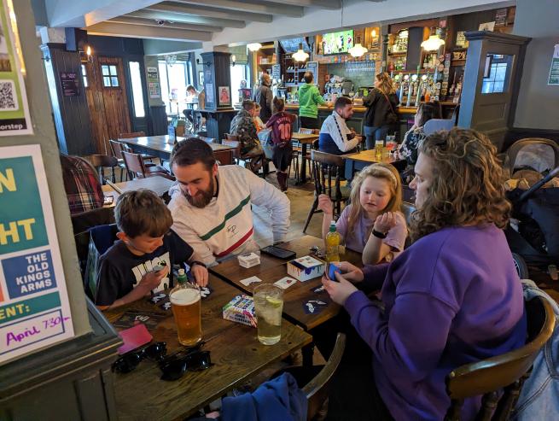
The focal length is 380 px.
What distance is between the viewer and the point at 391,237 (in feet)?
6.08

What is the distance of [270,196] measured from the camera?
7.54 ft

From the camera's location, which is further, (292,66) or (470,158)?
(292,66)

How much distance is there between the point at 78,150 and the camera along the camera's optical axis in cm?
702

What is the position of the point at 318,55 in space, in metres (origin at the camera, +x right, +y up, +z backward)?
(1.01, 3.96, -9.80)

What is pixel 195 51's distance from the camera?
1156cm

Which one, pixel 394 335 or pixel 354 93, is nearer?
pixel 394 335

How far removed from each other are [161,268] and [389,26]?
8129mm

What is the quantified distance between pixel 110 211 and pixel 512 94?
4556 mm

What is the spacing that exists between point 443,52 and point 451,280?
25.3ft

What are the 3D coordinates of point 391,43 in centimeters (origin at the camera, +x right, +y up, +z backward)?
(243, 364, -831)

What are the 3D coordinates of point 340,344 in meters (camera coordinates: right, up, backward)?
(0.17, -0.37, -1.06)

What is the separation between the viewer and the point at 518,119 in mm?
4578

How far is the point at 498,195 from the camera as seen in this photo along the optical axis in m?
1.13

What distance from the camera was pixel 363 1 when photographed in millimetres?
5434

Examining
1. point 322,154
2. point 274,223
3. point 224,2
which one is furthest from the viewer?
point 224,2

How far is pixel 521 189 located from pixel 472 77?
1.64 meters

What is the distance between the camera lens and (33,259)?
651 mm

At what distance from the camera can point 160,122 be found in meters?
10.6

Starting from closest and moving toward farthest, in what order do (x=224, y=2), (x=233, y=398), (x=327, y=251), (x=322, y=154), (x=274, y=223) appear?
(x=233, y=398) → (x=327, y=251) → (x=274, y=223) → (x=322, y=154) → (x=224, y=2)

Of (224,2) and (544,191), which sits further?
(224,2)

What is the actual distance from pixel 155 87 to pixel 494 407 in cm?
1077

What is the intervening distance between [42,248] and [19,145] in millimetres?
176
